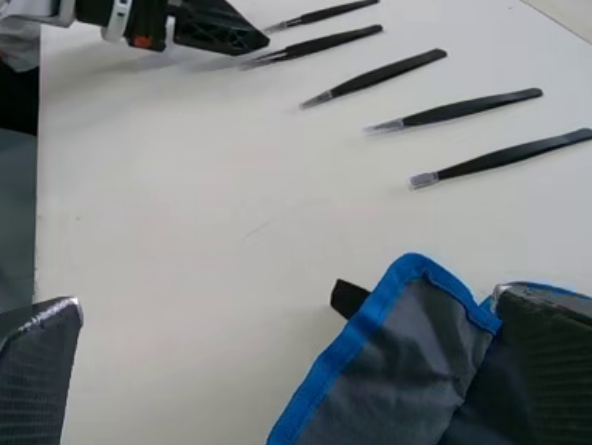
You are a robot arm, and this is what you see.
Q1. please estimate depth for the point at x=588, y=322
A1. About 0.080 metres.

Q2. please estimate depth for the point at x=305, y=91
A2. About 0.421 metres.

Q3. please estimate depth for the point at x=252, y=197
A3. About 0.336 metres.

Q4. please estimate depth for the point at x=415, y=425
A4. About 0.215 metres.

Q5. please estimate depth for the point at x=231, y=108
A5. About 0.411 metres.

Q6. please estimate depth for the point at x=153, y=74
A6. About 0.455 metres.

